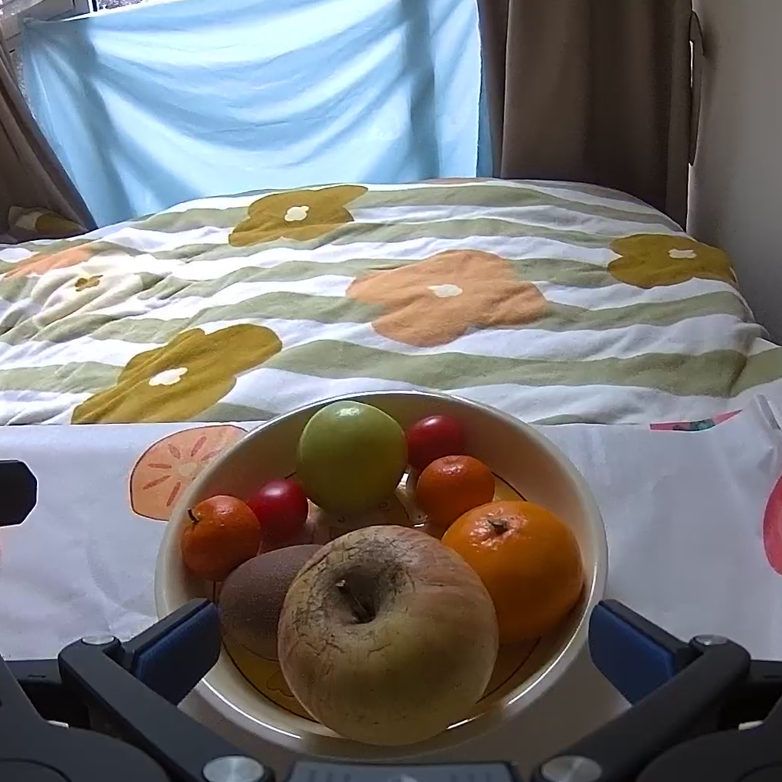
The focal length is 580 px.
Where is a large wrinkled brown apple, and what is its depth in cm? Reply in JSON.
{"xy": [390, 633], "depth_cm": 16.1}
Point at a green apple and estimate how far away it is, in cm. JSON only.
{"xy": [351, 448], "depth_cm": 26.9}
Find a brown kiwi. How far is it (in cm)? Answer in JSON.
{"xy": [252, 594], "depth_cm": 22.6}
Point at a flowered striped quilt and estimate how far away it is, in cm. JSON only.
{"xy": [548, 302], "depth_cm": 79.0}
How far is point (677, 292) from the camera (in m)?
0.750
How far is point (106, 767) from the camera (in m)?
0.052
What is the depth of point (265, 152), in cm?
137.9
